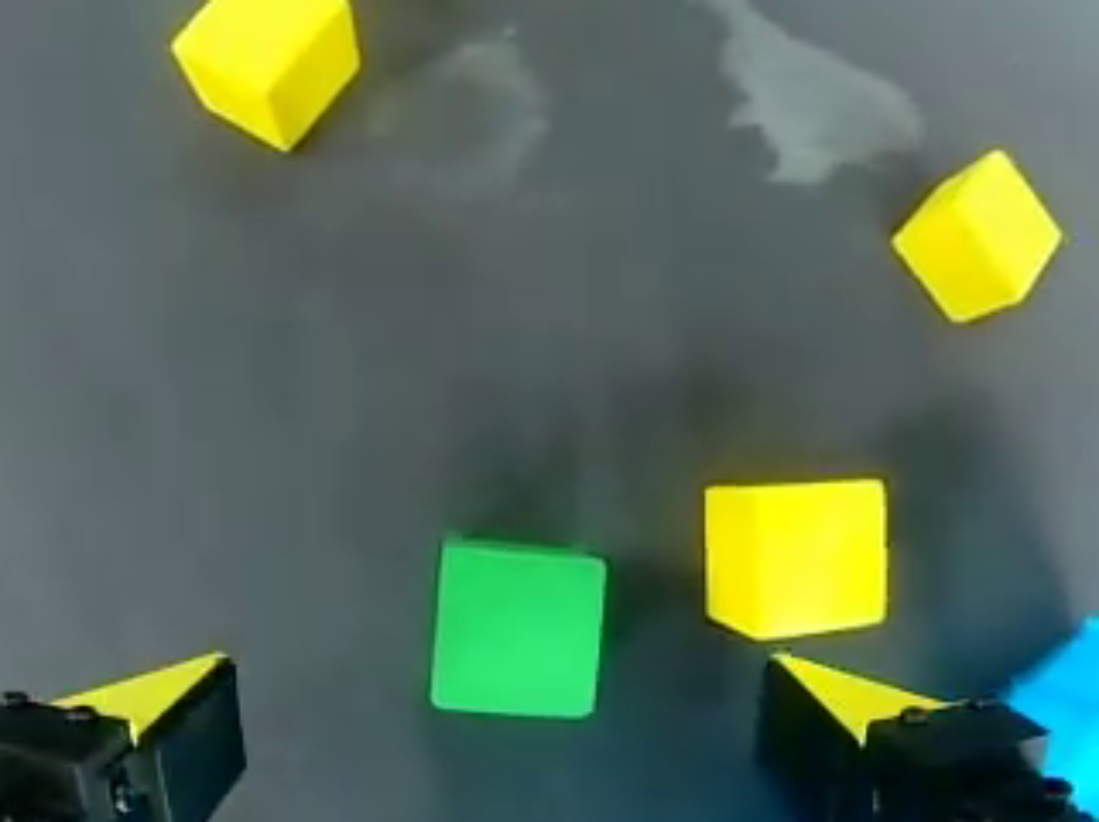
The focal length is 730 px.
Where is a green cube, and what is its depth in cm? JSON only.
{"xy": [522, 631], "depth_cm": 12.1}
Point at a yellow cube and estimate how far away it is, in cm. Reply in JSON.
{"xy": [796, 559], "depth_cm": 12.8}
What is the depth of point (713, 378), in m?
0.16
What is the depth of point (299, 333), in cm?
15.6
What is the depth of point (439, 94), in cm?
16.5
